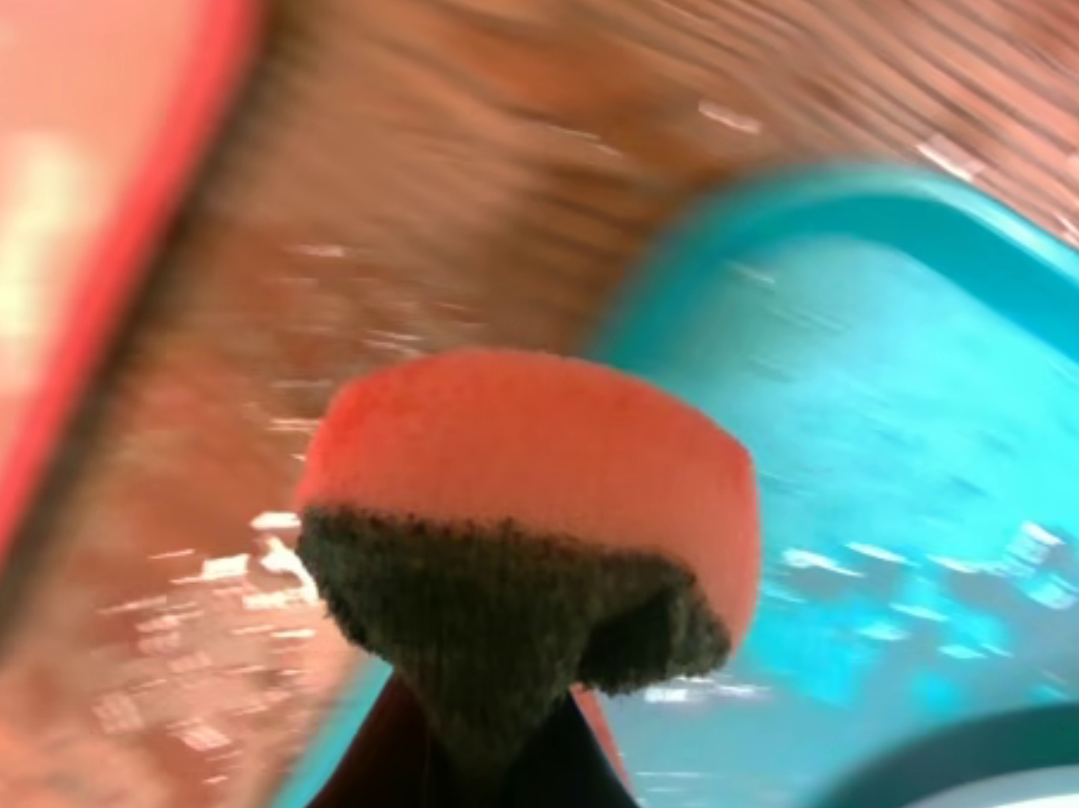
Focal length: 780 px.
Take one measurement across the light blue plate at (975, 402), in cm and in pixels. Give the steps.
Physical size ≈ 13.8 cm
Opposite edges: (905, 168), (927, 734)
Size in the image = √((927 − 905)² + (734 − 168)²) = 566 px
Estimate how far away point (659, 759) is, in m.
0.21
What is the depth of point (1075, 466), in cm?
16.9
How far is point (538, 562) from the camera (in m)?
0.06
